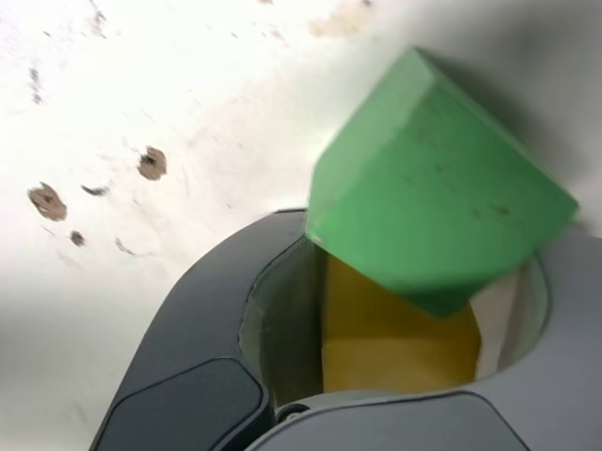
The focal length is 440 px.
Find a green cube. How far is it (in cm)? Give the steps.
Pixel: (429, 200)
Edges: (362, 272), (498, 125)
Size in the image = sqrt((498 - 362)^2 + (272 - 125)^2) = 200 px
Actual size ≈ 3.8 cm
Depth = focal length * actual size / size in the image = 440 * 3.8 / 200 = 8.4 cm
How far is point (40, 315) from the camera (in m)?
0.17
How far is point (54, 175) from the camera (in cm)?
13.4
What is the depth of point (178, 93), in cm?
11.8
